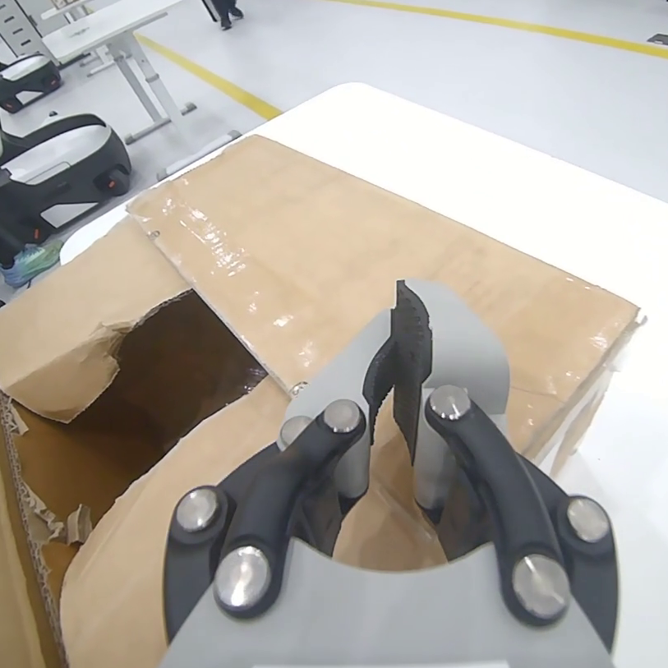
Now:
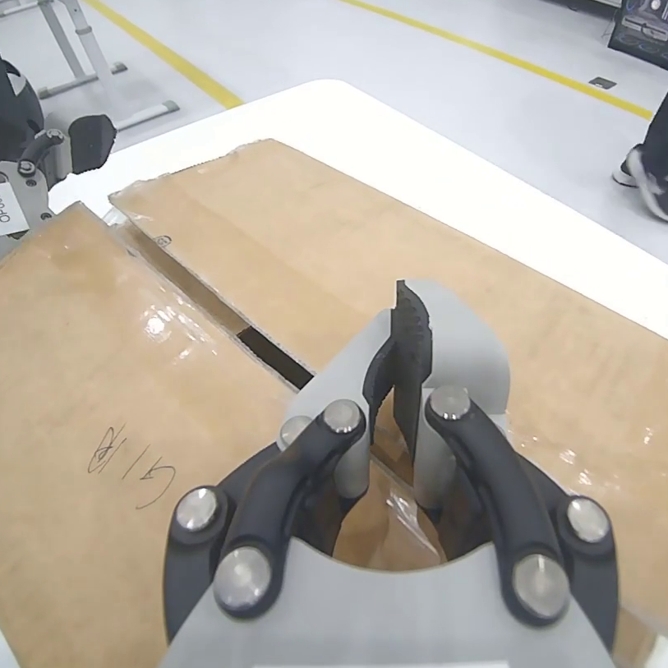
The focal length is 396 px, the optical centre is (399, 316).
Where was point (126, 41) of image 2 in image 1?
[194, 82]
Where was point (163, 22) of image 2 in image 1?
[225, 59]
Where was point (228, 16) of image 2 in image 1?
[280, 43]
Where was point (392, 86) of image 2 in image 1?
[435, 82]
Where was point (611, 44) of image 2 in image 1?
out of view
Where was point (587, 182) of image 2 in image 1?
[649, 149]
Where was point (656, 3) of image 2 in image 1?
out of view
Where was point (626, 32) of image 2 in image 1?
out of view
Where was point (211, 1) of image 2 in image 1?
[265, 32]
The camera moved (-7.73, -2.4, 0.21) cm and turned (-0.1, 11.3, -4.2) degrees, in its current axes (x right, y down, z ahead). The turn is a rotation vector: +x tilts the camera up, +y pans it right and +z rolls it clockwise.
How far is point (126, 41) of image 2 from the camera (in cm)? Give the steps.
Same point in image 1: (194, 82)
Lens distortion: too large to triangulate
Estimated depth ~ 230.3 cm
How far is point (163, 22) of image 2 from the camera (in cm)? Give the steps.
Same point in image 1: (225, 59)
Lens distortion: too large to triangulate
Estimated depth ~ 249.7 cm
